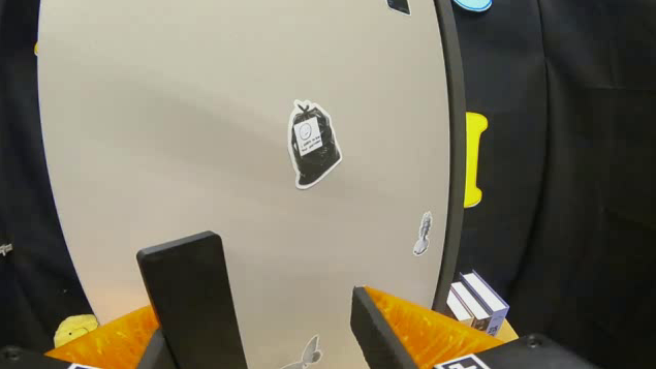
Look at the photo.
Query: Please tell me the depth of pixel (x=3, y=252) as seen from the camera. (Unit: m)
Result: 0.653 metres
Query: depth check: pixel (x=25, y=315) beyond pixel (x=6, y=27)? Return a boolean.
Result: true
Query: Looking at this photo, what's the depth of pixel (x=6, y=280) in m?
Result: 0.653 metres
